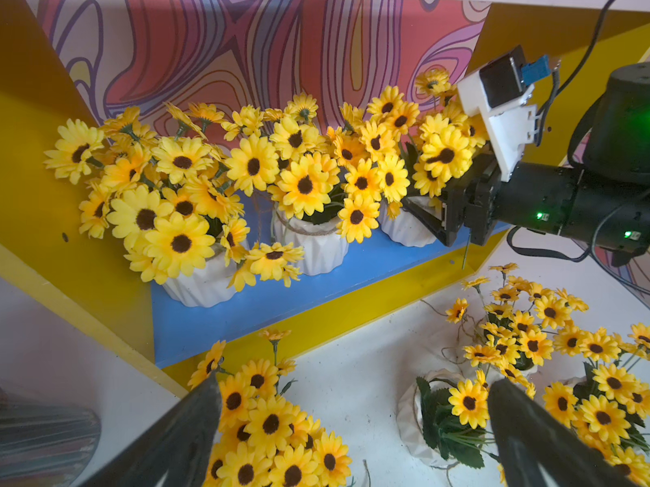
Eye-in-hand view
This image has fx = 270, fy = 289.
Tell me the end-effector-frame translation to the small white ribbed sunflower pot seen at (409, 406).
right by 69 millimetres; down by 232 millimetres; forward by 148 millimetres

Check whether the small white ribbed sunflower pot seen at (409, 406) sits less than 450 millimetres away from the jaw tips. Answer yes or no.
yes

